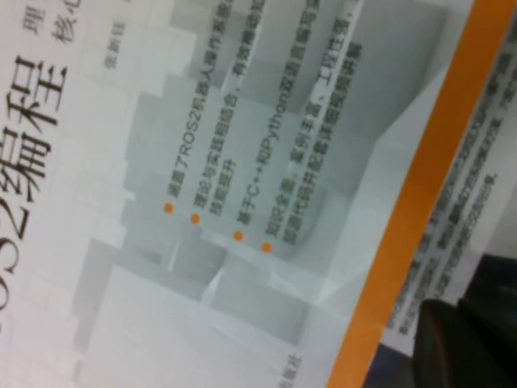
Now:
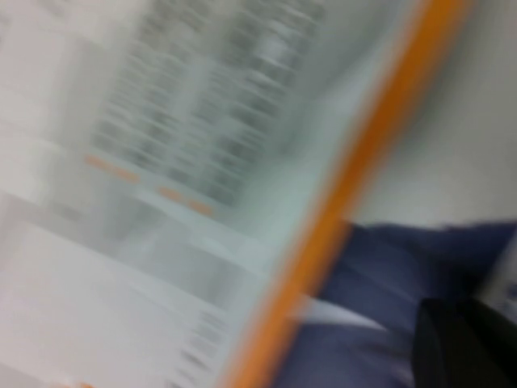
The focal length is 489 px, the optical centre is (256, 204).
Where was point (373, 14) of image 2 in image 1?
out of view
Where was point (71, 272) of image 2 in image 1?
out of view
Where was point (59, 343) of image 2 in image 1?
out of view
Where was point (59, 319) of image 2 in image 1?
out of view
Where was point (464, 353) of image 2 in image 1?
on the gripper
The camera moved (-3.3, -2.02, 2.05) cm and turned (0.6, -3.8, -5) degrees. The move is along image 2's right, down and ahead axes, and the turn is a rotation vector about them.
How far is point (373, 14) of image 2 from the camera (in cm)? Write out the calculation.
In image 1: out of view, so can't triangulate
Depth: about 13.0 cm
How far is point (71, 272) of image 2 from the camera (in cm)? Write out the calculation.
In image 1: out of view, so can't triangulate
Depth: about 15.8 cm
